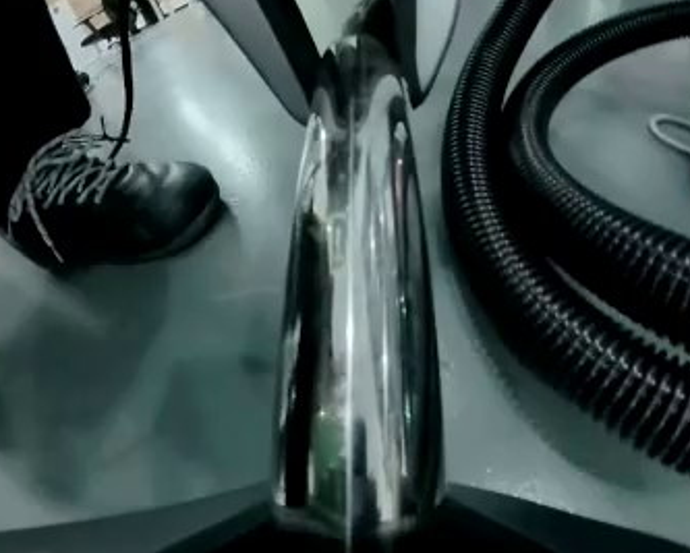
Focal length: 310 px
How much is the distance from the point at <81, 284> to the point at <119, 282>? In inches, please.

2.4 in.

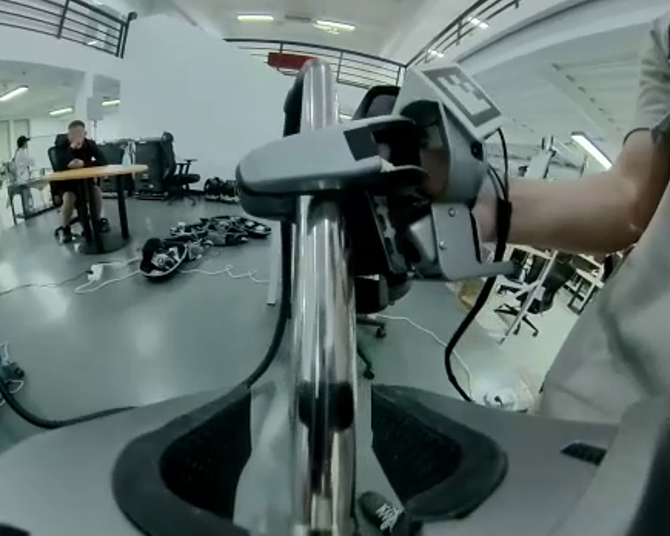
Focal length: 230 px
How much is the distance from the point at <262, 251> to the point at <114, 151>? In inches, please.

149.9 in.

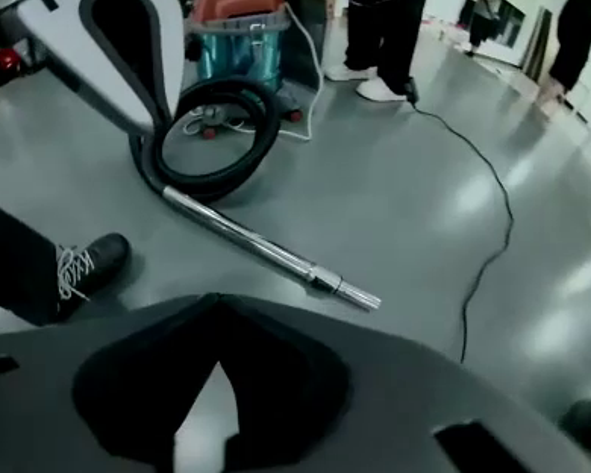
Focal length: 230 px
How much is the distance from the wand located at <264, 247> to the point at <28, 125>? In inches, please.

53.8 in.

